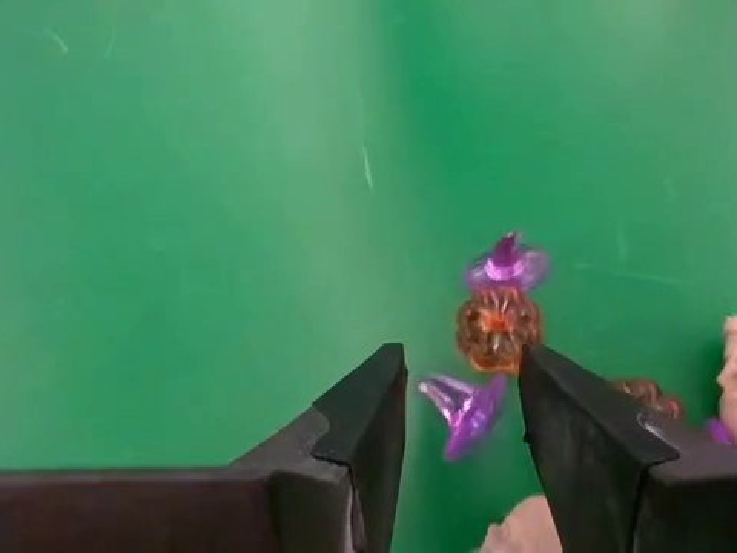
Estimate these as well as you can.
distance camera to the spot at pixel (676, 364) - 4.6 inches
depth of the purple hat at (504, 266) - 5.5 inches
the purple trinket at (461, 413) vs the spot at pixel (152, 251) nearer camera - the purple trinket at (461, 413)
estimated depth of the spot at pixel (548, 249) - 5.4 inches
